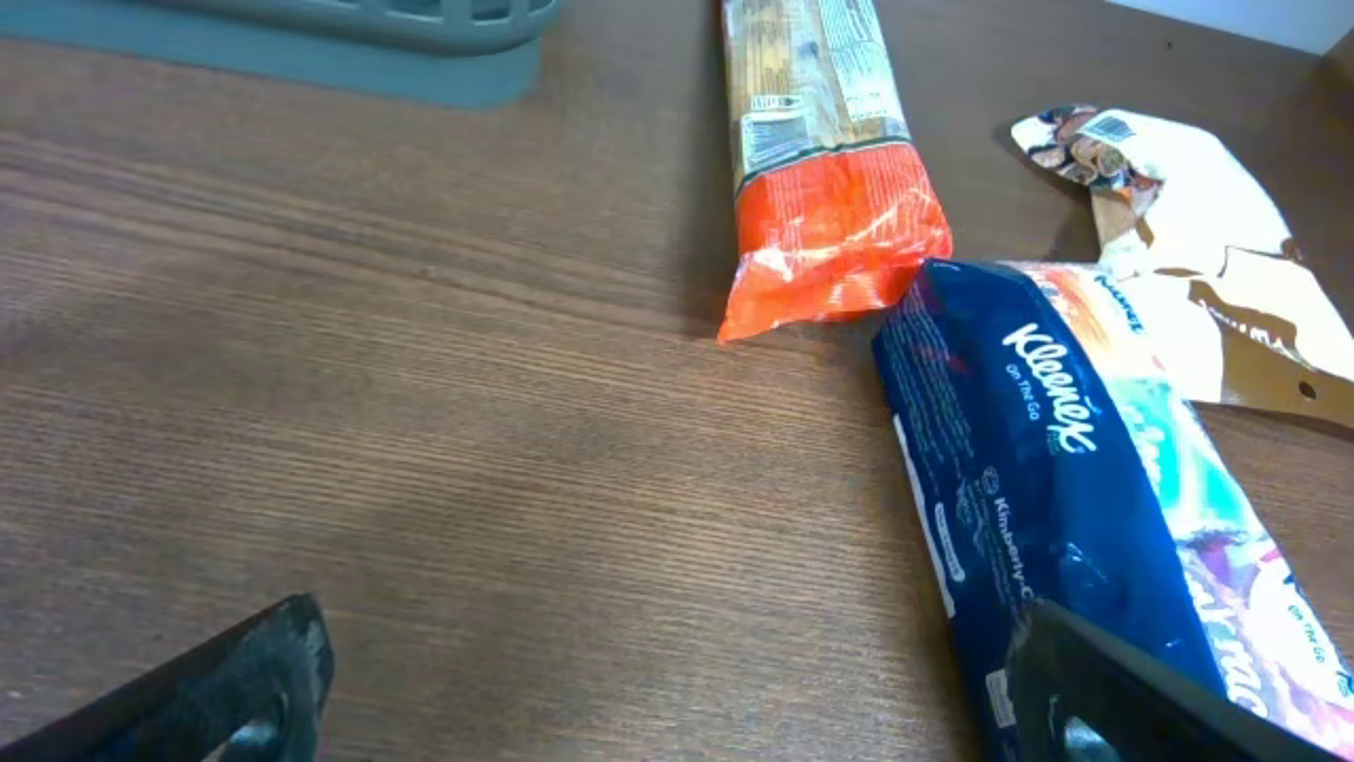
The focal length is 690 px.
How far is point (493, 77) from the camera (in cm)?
30.5
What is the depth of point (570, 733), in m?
0.178
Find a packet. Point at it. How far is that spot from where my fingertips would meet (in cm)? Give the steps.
Where the fingertips would meet: at (669, 631), depth ≈ 9.5 cm
Packet: at (843, 223), depth ≈ 23.5 cm
Ahead = object depth - fingertip depth = 23.5 - 9.5 = 14.0 cm
Right of the fingertips ≈ 5.9 cm
Down from the fingertips ≈ -8.8 cm
Total distance = √(ahead² + right² + down²) = √(14.0² + 5.9² + (-8.8)²) = 17.6 cm
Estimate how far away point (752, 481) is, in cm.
23.1
